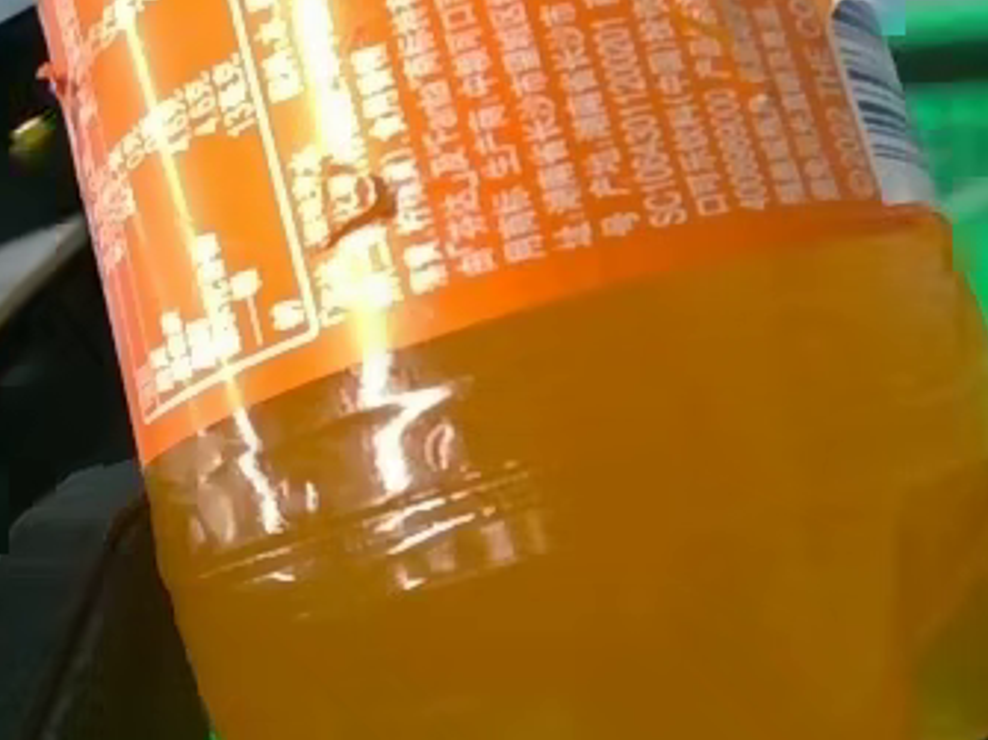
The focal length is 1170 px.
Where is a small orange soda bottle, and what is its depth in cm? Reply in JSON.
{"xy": [526, 293], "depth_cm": 6.7}
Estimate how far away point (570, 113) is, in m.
0.07
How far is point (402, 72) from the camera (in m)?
0.07
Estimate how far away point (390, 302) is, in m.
0.07
